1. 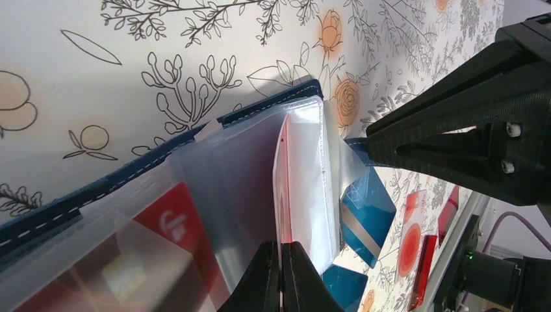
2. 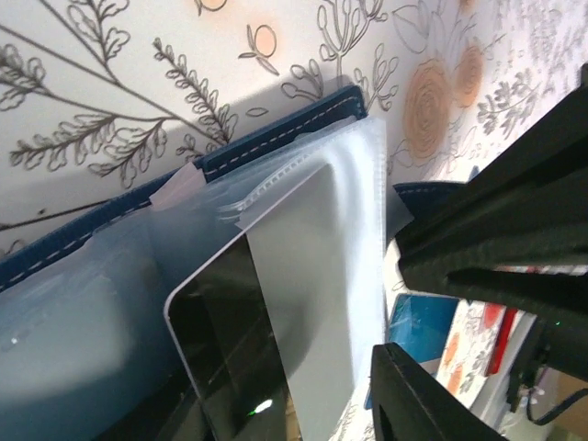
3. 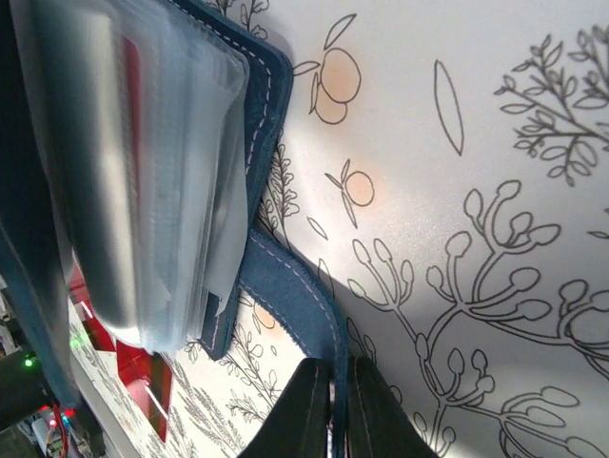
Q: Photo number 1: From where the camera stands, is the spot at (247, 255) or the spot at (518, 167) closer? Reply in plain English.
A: Between the spot at (518, 167) and the spot at (247, 255), the nearer to the camera turns out to be the spot at (247, 255).
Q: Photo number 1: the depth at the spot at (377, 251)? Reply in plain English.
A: The camera is separated from the spot at (377, 251) by 219 millimeters.
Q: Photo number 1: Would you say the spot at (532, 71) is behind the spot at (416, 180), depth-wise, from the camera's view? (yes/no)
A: No
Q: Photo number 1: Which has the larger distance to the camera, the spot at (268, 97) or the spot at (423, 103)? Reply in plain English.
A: Given the spot at (268, 97) and the spot at (423, 103), the farther one from the lens is the spot at (423, 103).
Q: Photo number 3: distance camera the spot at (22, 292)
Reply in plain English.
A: Relative to the camera, the spot at (22, 292) sits at a depth of 85 millimeters.
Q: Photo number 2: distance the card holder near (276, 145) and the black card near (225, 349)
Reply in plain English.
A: Taking depth into account, the card holder near (276, 145) and the black card near (225, 349) are 48 millimeters apart.
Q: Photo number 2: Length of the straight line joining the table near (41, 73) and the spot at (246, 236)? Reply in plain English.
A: From the table near (41, 73) to the spot at (246, 236) it is 44 millimeters.
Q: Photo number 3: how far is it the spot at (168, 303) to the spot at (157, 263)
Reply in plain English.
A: A straight line from the spot at (168, 303) to the spot at (157, 263) would be 15 millimeters long.
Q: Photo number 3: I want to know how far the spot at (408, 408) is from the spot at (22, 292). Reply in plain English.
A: The direct distance between the spot at (408, 408) and the spot at (22, 292) works out to 83 millimeters.
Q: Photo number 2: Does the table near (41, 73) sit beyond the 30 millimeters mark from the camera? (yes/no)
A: Yes
